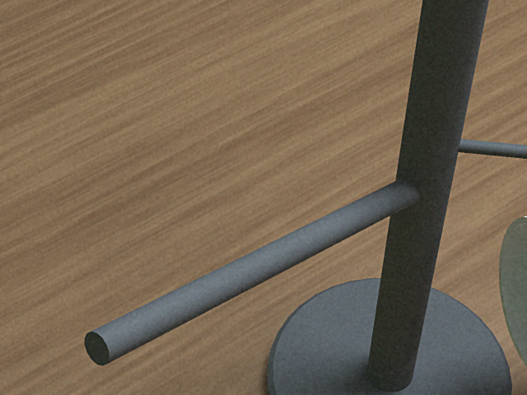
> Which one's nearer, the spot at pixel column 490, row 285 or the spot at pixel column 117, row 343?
The spot at pixel column 117, row 343.
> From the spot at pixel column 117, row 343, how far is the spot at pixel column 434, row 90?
6.7 in.
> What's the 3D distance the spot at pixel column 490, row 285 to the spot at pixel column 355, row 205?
9.5 in.
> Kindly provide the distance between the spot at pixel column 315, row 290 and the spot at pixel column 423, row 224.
7.0 in.
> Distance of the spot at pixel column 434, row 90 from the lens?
20.0 in.
